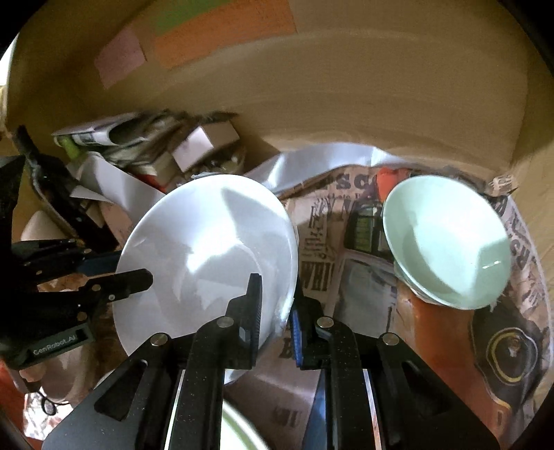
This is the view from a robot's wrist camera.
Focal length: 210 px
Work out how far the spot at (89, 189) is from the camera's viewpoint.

The spot at (89, 189) appears at a camera distance of 23.9 centimeters.

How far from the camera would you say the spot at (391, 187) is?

In camera coordinates, the spot at (391, 187) has a depth of 25.6 centimeters.

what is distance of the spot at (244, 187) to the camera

Along the camera's viewing axis, the spot at (244, 187) is 14.3 centimeters out.

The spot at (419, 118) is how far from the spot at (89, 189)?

distance from the spot at (89, 189) to the spot at (419, 118) is roughly 47.5 centimeters

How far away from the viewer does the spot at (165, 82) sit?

From the viewpoint of this photo, the spot at (165, 82) is 25.0 centimeters away.

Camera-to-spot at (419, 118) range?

The scene depth at the spot at (419, 118) is 18.9 centimeters.

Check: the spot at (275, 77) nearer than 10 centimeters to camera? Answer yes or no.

No

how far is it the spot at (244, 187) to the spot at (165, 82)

A string stretched from the spot at (244, 187) to the spot at (165, 82) would measure 27.8 centimeters.

